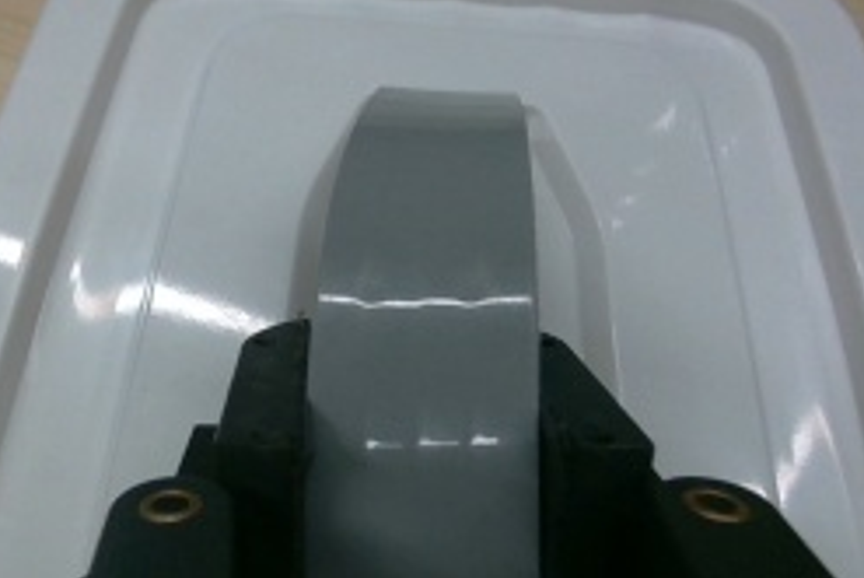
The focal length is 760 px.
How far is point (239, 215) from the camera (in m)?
0.157
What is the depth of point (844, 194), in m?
0.153
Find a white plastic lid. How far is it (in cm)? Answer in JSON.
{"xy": [117, 229], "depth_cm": 15.6}
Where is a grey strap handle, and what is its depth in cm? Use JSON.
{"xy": [432, 211], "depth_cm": 8.6}
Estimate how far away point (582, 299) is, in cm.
14.6
